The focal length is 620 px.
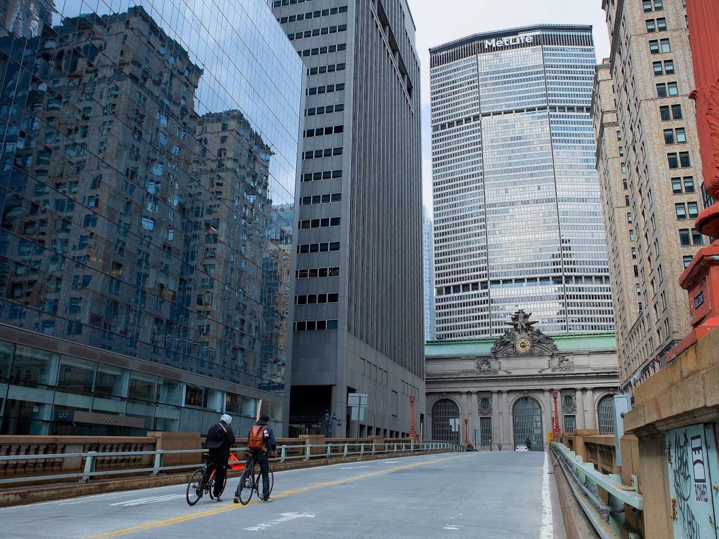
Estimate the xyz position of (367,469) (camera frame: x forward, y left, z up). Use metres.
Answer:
(25.31, -0.32, -8.19)

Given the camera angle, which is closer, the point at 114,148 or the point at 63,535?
the point at 63,535

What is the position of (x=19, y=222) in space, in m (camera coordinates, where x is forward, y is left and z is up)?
(28.62, 15.49, 2.15)

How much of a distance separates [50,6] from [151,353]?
19.4 meters

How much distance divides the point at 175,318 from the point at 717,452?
39571 millimetres

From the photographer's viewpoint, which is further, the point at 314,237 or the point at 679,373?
the point at 314,237

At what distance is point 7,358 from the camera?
89.8 ft

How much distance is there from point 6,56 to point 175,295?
1704cm

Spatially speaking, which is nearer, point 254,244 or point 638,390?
point 638,390

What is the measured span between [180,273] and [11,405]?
15.0m

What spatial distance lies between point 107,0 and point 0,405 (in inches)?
884

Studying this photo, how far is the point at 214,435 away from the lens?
13.7m

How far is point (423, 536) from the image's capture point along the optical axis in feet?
31.2

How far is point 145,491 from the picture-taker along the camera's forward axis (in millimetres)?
16620

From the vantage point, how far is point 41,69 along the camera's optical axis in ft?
98.7

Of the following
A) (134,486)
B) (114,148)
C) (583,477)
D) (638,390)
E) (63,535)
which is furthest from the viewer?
(114,148)

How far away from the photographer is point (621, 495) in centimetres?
571

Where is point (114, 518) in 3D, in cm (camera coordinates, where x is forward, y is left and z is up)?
(1087, 426, -434)

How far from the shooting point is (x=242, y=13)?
50892mm

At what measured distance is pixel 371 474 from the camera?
22.3 m

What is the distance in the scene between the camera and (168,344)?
3941 centimetres

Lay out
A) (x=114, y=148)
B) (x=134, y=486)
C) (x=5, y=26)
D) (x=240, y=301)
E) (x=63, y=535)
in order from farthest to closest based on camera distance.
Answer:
(x=240, y=301), (x=114, y=148), (x=5, y=26), (x=134, y=486), (x=63, y=535)

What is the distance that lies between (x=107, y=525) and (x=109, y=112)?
97.4ft
